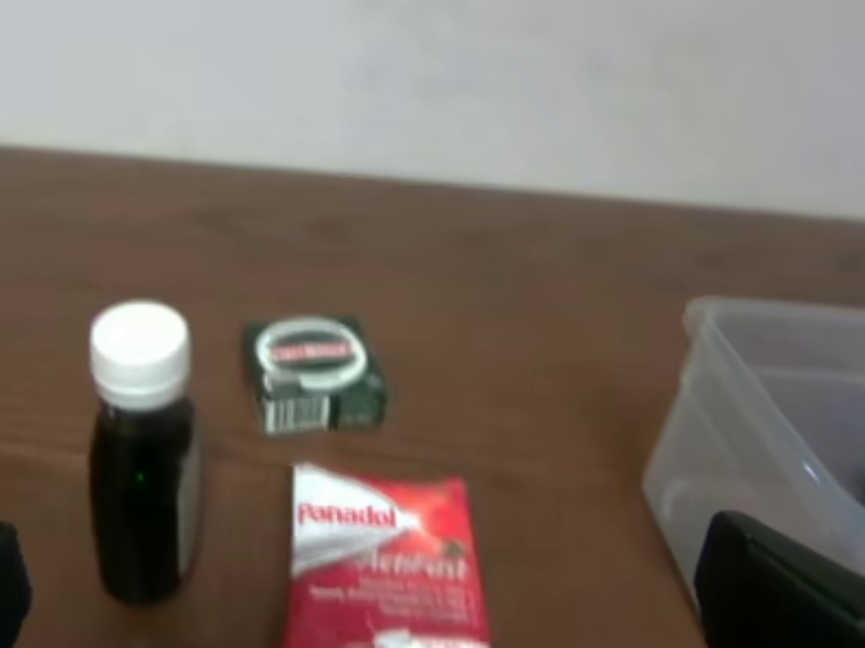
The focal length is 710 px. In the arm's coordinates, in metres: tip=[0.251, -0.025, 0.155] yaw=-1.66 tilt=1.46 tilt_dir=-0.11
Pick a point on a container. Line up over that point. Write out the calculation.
Container: at (778, 432)
Spot straight below the gripper: below the picture
Offset right in the picture: about 0.158 m
Offset up in the picture: about 0.117 m
Picture right, in the arm's axes = (cos(yaw), sin(yaw)) = (cos(-1.66), sin(-1.66)) = (-0.089, -0.996)
Picture up, in the arm's axes = (-sin(yaw), cos(yaw)) = (0.996, -0.089)
Move = offset right * picture right + offset up * picture up = 0.158 * (-0.089, -0.996) + 0.117 * (0.996, -0.089) = (0.102, -0.168) m
Target = tip + move = (0.251, -0.025) + (0.102, -0.168) = (0.353, -0.193) m
Distance to move = sqrt(0.102^2 + (-0.168)^2) = 0.197 m
Lined up already (within 0.02 m)? 0.197 >= 0.02, so no
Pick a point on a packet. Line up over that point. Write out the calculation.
Packet: at (384, 579)
Spot straight below the gripper: below the picture
Offset right in the picture: about 0.033 m
Offset up in the picture: about 0.092 m
Picture right, in the arm's axes = (cos(yaw), sin(yaw)) = (cos(-1.66), sin(-1.66)) = (-0.089, -0.996)
Picture up, in the arm's axes = (-sin(yaw), cos(yaw)) = (0.996, -0.089)
Move = offset right * picture right + offset up * picture up = 0.033 * (-0.089, -0.996) + 0.092 * (0.996, -0.089) = (0.089, -0.041) m
Target = tip + move = (0.251, -0.025) + (0.089, -0.041) = (0.340, -0.066) m
Distance to move = sqrt(0.089^2 + (-0.041)^2) = 0.098 m
Lined up already (within 0.02 m)? 0.098 >= 0.02, so no
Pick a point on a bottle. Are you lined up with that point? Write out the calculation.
Bottle: at (141, 452)
Spot straight below the gripper: below the picture
Offset right in the picture: about -0.051 m
Offset up in the picture: about 0.101 m
Picture right, in the arm's axes = (cos(yaw), sin(yaw)) = (cos(-1.66), sin(-1.66)) = (-0.089, -0.996)
Picture up, in the arm's axes = (-sin(yaw), cos(yaw)) = (0.996, -0.089)
Move = offset right * picture right + offset up * picture up = -0.051 * (-0.089, -0.996) + 0.101 * (0.996, -0.089) = (0.105, 0.042) m
Target = tip + move = (0.251, -0.025) + (0.105, 0.042) = (0.356, 0.017) m
Distance to move = sqrt(0.105^2 + 0.042^2) = 0.113 m
Lined up (within 0.02 m)? 0.113 >= 0.02, so no
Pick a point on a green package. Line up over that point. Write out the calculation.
Green package: at (312, 375)
Spot straight below the gripper: below the picture
Offset right in the picture: about 0.004 m
Offset up in the picture: about 0.210 m
Picture right, in the arm's axes = (cos(yaw), sin(yaw)) = (cos(-1.66), sin(-1.66)) = (-0.089, -0.996)
Picture up, in the arm's axes = (-sin(yaw), cos(yaw)) = (0.996, -0.089)
Move = offset right * picture right + offset up * picture up = 0.004 * (-0.089, -0.996) + 0.210 * (0.996, -0.089) = (0.209, -0.023) m
Target = tip + move = (0.251, -0.025) + (0.209, -0.023) = (0.460, -0.048) m
Distance to move = sqrt(0.209^2 + (-0.023)^2) = 0.210 m
Lined up already (within 0.02 m)? 0.210 >= 0.02, so no
